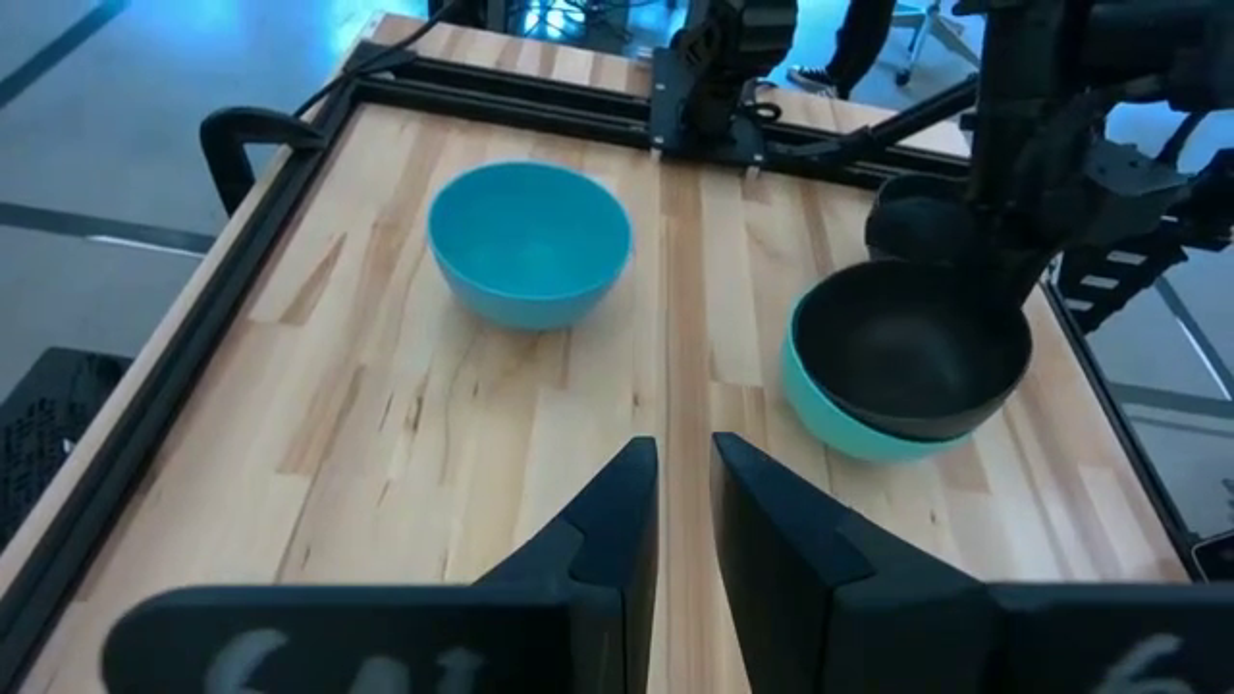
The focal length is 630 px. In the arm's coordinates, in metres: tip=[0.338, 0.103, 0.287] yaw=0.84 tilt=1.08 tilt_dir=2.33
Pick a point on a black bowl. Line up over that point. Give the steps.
Black bowl: at (914, 347)
Spot straight below the gripper: below the image
Offset right in the image ~ 0.226 m
Offset up in the image ~ 0.236 m
Image right, in the arm's axes = (cos(yaw), sin(yaw)) = (cos(0.84), sin(0.84)) = (0.667, 0.745)
Image up, in the arm's axes = (-sin(yaw), cos(yaw)) = (-0.745, 0.667)
Move = offset right * image right + offset up * image up = 0.226 * (0.667, 0.745) + 0.236 * (-0.745, 0.667) = (-0.025, 0.326) m
Goal = tip + move = (0.338, 0.103) + (-0.025, 0.326) = (0.313, 0.429) m
Length of the move = sqrt((-0.025)**2 + 0.326**2) = 0.327 m
Lined up before moving (within 0.02 m)? 0.327 >= 0.02, so no
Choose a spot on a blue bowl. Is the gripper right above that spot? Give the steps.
Blue bowl: at (529, 224)
Spot straight below the gripper: below the image
Offset right in the image ~ -0.057 m
Offset up in the image ~ 0.369 m
Image right, in the arm's axes = (cos(yaw), sin(yaw)) = (cos(0.84), sin(0.84)) = (0.667, 0.745)
Image up, in the arm's axes = (-sin(yaw), cos(yaw)) = (-0.745, 0.667)
Move = offset right * image right + offset up * image up = -0.057 * (0.667, 0.745) + 0.369 * (-0.745, 0.667) = (-0.313, 0.204) m
Goal = tip + move = (0.338, 0.103) + (-0.313, 0.204) = (0.025, 0.307) m
Length of the move = sqrt((-0.313)**2 + 0.204**2) = 0.374 m
Lined up (within 0.02 m)? 0.374 >= 0.02, so no
